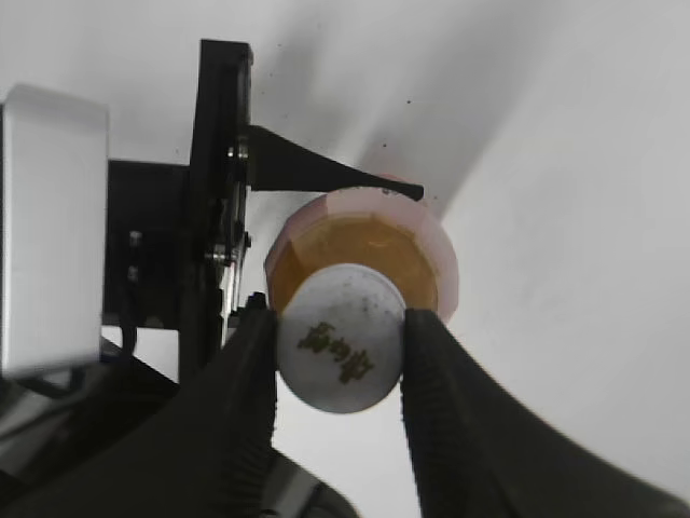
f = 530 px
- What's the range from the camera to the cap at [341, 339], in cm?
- 10.6 cm.
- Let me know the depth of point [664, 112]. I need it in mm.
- 303 mm.
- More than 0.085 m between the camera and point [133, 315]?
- Yes.
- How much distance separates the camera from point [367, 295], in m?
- 0.108 m.
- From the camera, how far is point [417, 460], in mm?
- 104 mm.
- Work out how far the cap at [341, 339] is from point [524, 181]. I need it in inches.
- 9.5 in.
